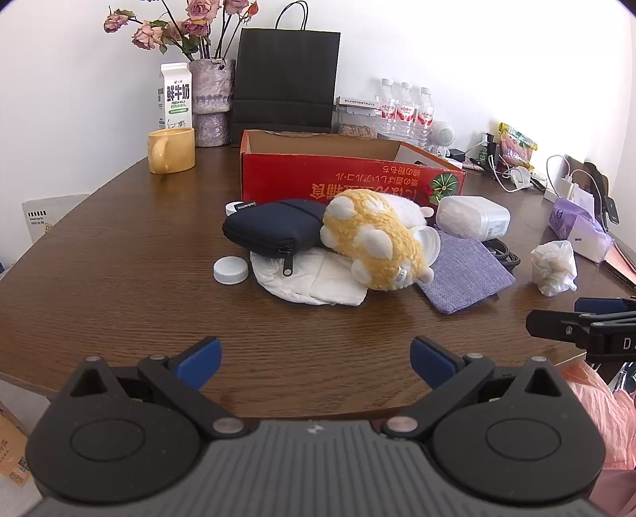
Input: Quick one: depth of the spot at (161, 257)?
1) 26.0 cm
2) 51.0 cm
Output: 1)
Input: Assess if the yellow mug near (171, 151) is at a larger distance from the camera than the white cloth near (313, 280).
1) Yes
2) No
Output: 1)
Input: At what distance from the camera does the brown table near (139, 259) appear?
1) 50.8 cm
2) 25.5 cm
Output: 2)
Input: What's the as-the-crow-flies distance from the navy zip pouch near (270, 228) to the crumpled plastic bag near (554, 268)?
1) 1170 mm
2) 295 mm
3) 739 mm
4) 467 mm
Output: 2)
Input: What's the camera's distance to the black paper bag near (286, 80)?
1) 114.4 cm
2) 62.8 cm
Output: 2)
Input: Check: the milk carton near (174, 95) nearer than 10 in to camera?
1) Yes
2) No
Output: 2)
